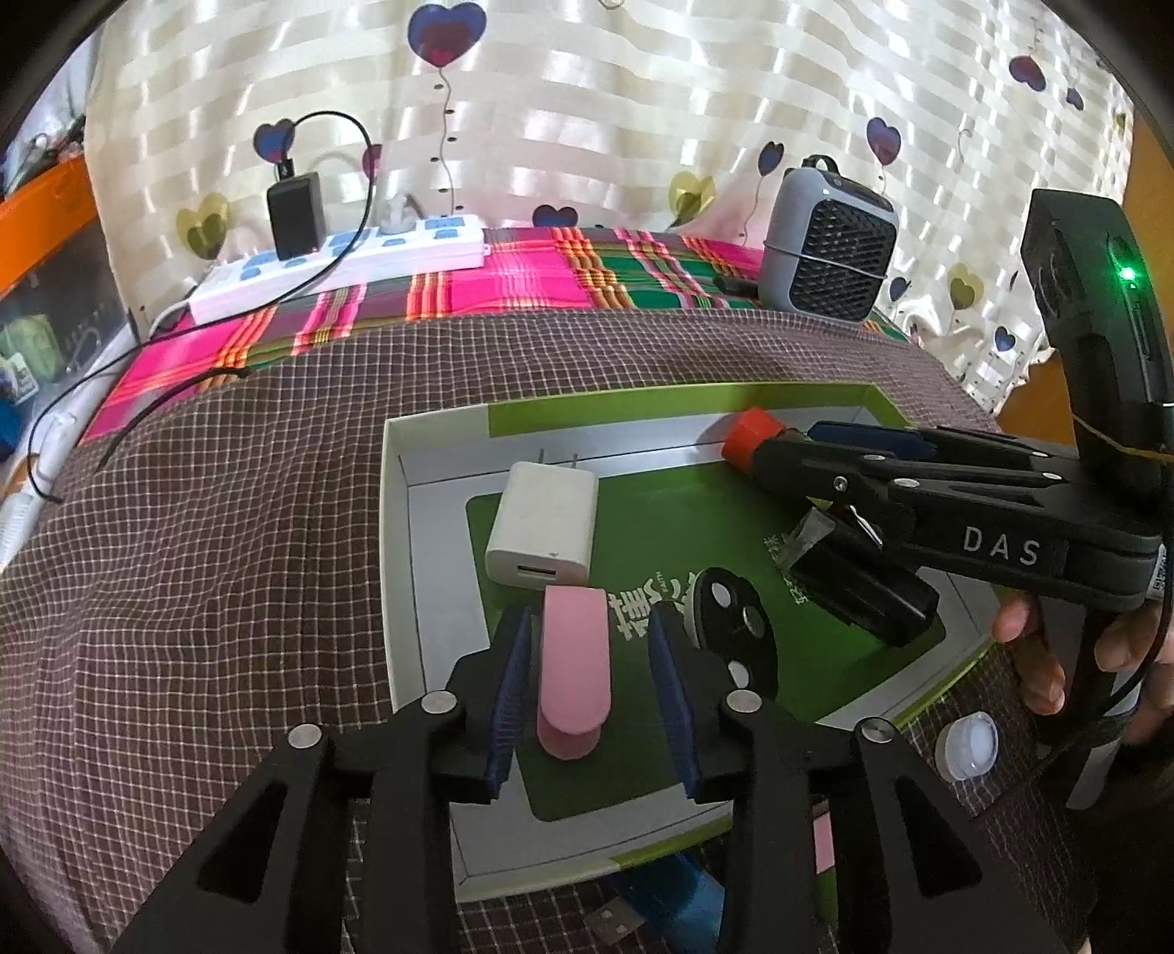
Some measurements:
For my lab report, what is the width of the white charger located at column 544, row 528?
The white charger located at column 544, row 528 is roughly 3.1 centimeters across.
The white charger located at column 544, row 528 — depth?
The z-distance from the camera to the white charger located at column 544, row 528 is 14.0 centimeters.
